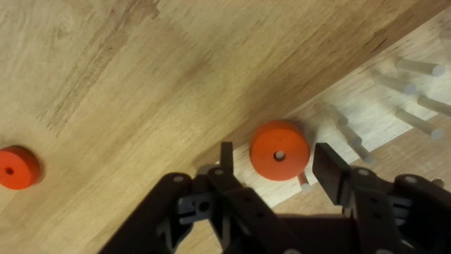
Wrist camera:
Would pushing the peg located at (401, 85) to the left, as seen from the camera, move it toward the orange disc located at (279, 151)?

yes

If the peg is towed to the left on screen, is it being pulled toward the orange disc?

yes

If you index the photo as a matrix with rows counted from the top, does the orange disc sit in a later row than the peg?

yes

